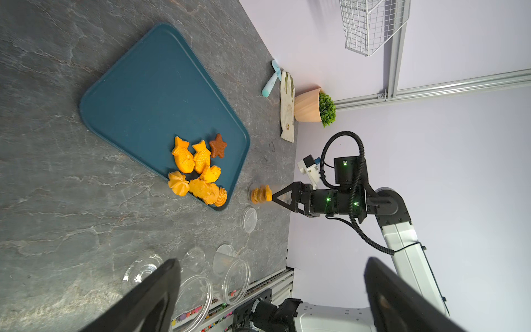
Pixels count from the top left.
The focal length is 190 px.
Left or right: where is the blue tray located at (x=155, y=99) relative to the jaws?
Left
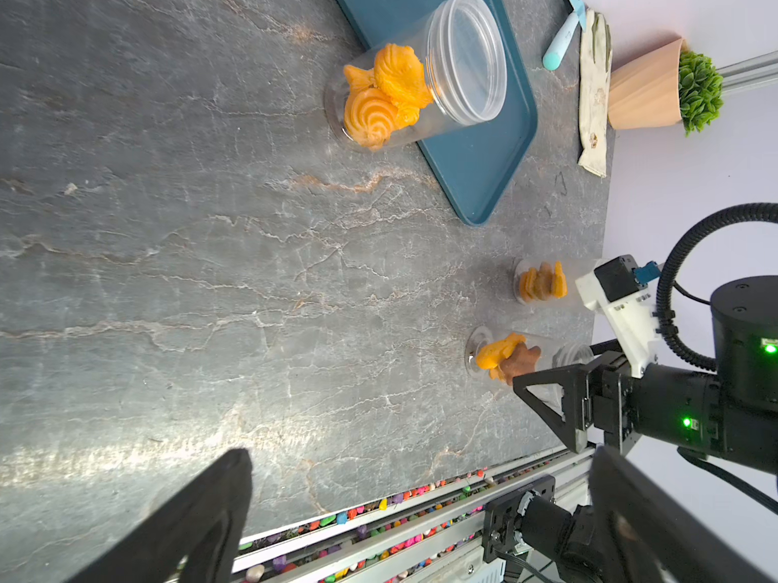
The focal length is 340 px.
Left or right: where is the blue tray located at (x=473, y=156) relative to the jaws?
Right
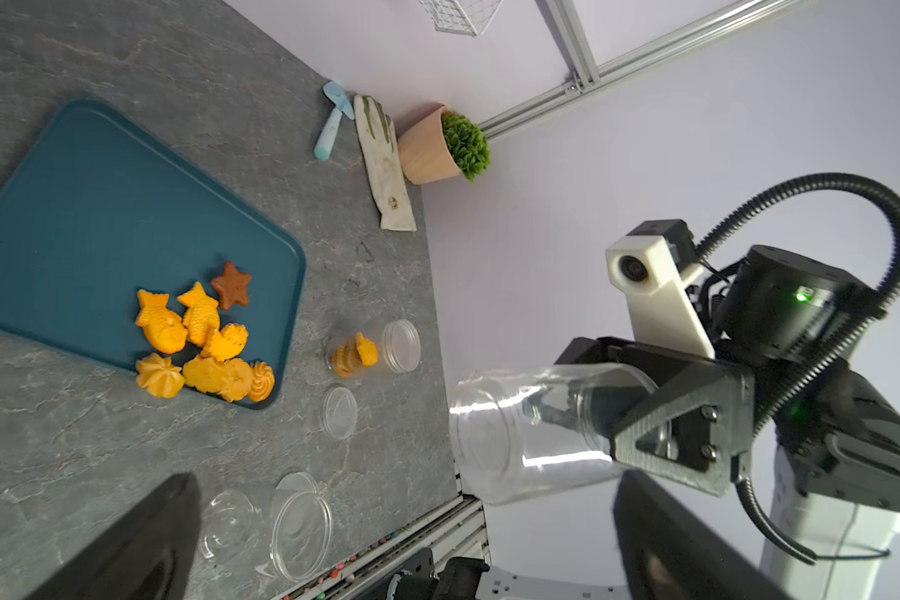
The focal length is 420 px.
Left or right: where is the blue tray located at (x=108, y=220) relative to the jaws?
Left
